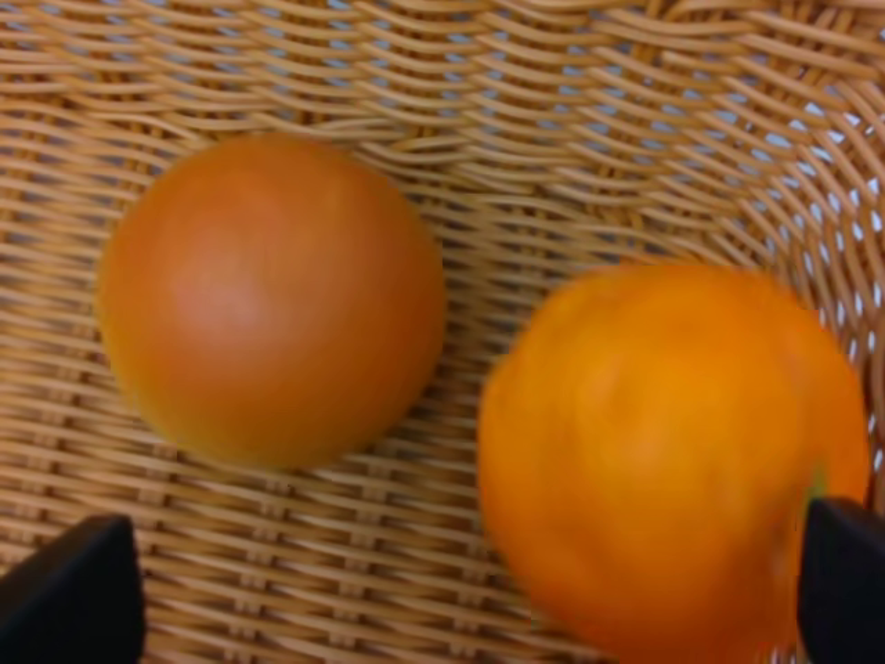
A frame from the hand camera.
What gripper opening do I need for the apple seen at (268, 298)?
a. 17 millimeters
b. 71 millimeters
c. 145 millimeters
d. 34 millimeters
b. 71 millimeters
Work out how far the apple seen at (268, 298) is from the tan basket seen at (415, 57).
a. 596 millimeters
b. 146 millimeters
c. 72 millimeters
d. 295 millimeters
c. 72 millimeters
distance camera the tan basket seen at (415, 57)
a. 190 millimeters
b. 58 millimeters
c. 32 millimeters
d. 105 millimeters
a. 190 millimeters
